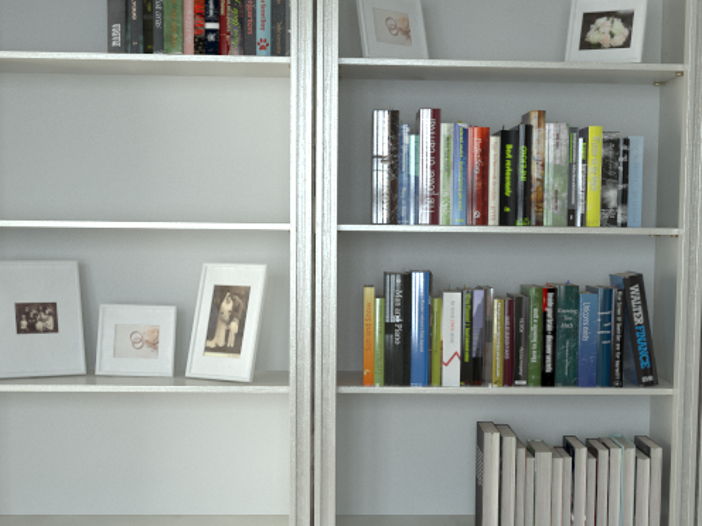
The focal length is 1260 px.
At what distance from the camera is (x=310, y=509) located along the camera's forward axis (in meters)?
3.15

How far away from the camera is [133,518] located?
3455 mm

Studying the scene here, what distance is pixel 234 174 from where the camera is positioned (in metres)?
3.46

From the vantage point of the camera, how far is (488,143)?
125 inches

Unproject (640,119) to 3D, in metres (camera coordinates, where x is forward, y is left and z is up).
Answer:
(3.45, -0.80, 0.40)

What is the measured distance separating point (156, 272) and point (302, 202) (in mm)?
586

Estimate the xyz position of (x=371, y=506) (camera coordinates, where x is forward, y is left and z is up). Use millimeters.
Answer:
(3495, -57, -686)

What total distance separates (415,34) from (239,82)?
510mm

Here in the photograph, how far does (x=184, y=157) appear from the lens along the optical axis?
136 inches

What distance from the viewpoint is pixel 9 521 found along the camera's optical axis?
3423mm

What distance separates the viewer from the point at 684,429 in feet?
10.2

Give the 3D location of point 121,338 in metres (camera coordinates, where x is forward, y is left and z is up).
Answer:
(3.35, 0.61, -0.20)

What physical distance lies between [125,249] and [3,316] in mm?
377

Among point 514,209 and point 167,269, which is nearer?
point 514,209

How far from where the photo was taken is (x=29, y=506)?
3495 mm

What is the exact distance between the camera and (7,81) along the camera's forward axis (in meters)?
3.45

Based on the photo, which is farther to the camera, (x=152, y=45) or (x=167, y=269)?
(x=167, y=269)

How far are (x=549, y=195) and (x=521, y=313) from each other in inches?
12.0

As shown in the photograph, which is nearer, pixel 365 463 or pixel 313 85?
pixel 313 85

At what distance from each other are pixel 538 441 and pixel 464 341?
0.39 meters

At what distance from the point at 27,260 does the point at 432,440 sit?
1192 millimetres
